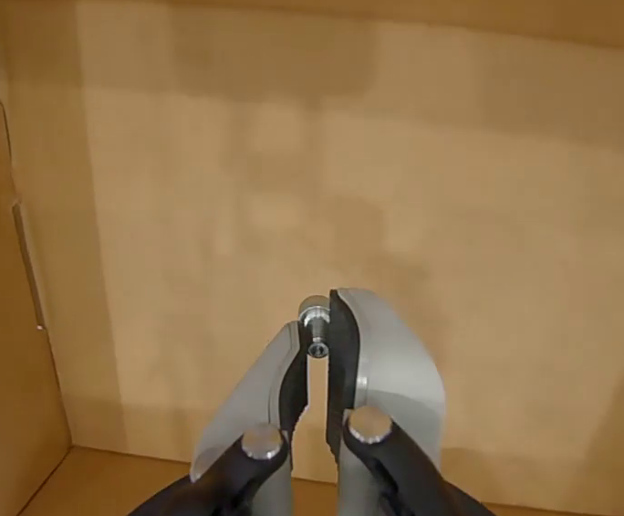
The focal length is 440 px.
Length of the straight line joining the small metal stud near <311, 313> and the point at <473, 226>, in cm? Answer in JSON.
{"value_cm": 7.6}

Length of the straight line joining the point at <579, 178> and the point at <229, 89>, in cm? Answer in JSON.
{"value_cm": 12.4}

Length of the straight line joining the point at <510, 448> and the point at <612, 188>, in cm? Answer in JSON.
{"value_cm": 12.0}

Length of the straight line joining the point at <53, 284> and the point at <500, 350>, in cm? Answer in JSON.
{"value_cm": 19.1}

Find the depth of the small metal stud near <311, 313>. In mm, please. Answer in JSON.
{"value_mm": 125}

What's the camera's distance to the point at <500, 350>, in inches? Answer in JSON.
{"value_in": 7.1}

